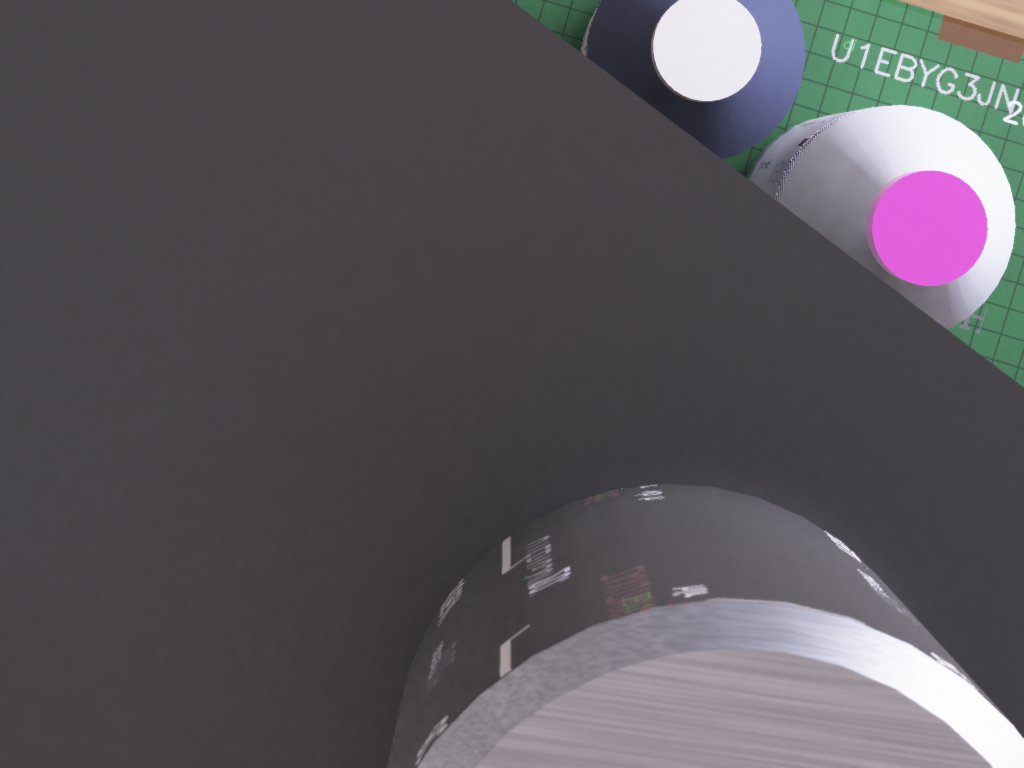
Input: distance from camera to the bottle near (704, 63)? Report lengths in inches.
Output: roughly 30 inches
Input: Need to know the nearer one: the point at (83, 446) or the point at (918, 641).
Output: the point at (918, 641)
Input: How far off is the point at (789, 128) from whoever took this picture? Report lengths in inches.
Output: roughly 36 inches
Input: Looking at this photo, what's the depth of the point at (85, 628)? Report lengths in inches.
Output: roughly 15 inches
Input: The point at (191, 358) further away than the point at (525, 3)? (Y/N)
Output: N
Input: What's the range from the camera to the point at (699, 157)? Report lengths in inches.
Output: roughly 15 inches
